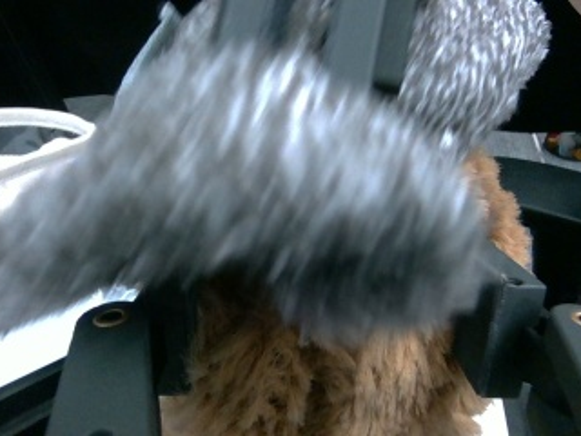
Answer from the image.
(1) Which would the camera see as farther away: point (102, 77) or point (269, 402)?
Solution: point (102, 77)
(2) Please determine whether point (545, 191) is closer to the camera than point (258, 148). Answer yes or no.
Solution: No.
(3) Is point (49, 155) less than 10 centimeters away from where the picture was taken? Answer yes or no.
Solution: No.
(4) Tell me which of point (22, 117) and point (198, 133) is more distant from the lens.
Solution: point (22, 117)
